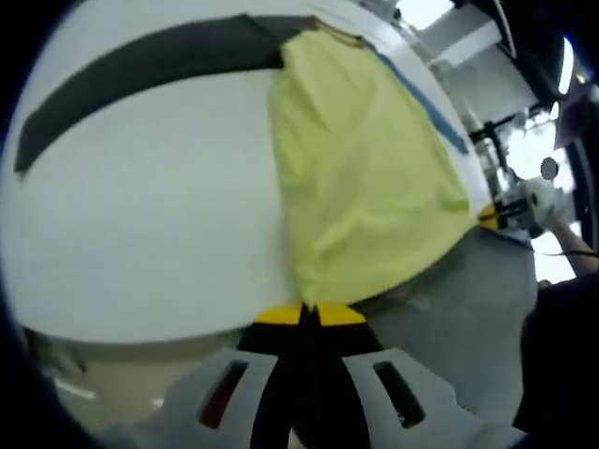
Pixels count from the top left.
The camera is separated from the garment @ (365, 177) by 172mm.
The camera is separated from the surface at (325, 279) by 138mm.
The camera is separated from the white table @ (139, 205) by 89mm.
The camera is separated from the surface at (322, 316) by 94mm.
The camera is separated from the surface at (318, 143) by 149mm.
